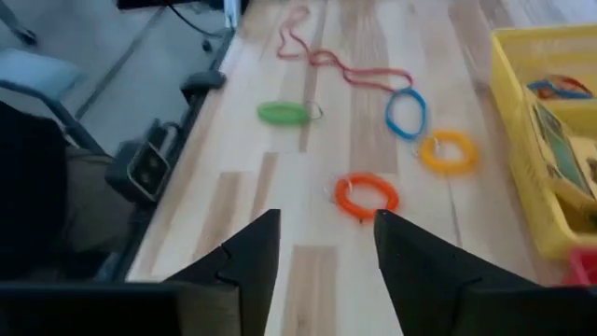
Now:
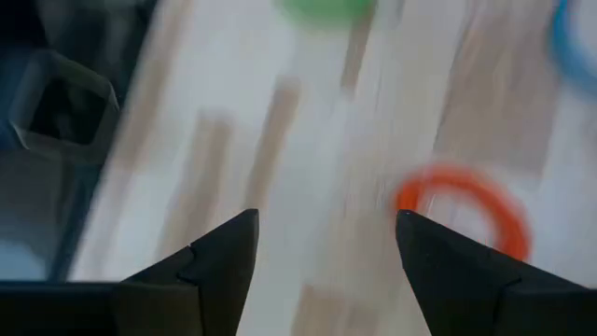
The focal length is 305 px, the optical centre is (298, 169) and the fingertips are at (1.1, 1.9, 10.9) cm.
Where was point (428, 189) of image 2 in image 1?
[350, 184]
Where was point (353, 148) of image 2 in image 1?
[310, 175]
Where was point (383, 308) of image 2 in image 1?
[339, 248]
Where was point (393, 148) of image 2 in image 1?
[329, 170]
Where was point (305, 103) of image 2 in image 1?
[281, 160]
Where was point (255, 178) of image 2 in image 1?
[257, 197]
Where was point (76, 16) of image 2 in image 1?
[153, 129]
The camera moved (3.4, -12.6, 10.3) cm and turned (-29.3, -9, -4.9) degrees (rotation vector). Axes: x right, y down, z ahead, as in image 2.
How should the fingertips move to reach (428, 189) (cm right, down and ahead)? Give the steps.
In image 1: (350, 184)
Lens distortion: small
Without the rotation = (350, 184) rotated by (29.3, 9, 4.9) degrees = (417, 22)
Disparity in y = 22 − 189 = -167 px
Pixels from centre = 22 − 169 = -147 px
Depth = (focal length × move down − pixels from centre × move ahead) / disparity = (305 × (-12.6) − (-147) × 10.3) / (-167) = (-3843 − (-1514.1)) / (-167) = -2328.9 / (-167) = 13.9 cm
Right of the camera = (x − centre x) × depth / focal length = (428 − 298) × 13.9 / 305 = 5.9 cm
Down from the camera = (y − centre y) × depth / focal length = (189 − 169) × 13.9 / 305 = 0.9 cm
Offset = (right, down, depth) − fingertips = (5.9, 0.9, 13.9) − (1.1, 1.9, 10.9) = (4.8, -1.0, 3.0) cm
Between the fingers? no
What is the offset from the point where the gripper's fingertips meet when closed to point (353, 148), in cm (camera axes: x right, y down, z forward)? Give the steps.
In image 1: (310, 175)
Lens distortion: small
Without the rotation = (310, 175) rotated by (29.3, 9, 4.9) degrees = (372, 7)
Disparity in y = 7 − 148 = -141 px
Pixels from centre = 7 − 169 = -162 px
Depth = (focal length × move down − pixels from centre × move ahead) / disparity = (305 × (-12.6) − (-162) × 10.3) / (-141) = (-3843 − (-1668.6)) / (-141) = -2174.4 / (-141) = 15.4 cm
Right of the camera = (x − centre x) × depth / focal length = (353 − 298) × 15.4 / 305 = 2.8 cm
Down from the camera = (y − centre y) × depth / focal length = (148 − 169) × 15.4 / 305 = -1.1 cm
Offset = (right, down, depth) − fingertips = (2.8, -1.1, 15.4) − (1.1, 1.9, 10.9) = (1.7, -3.0, 4.5) cm
Between the fingers? no
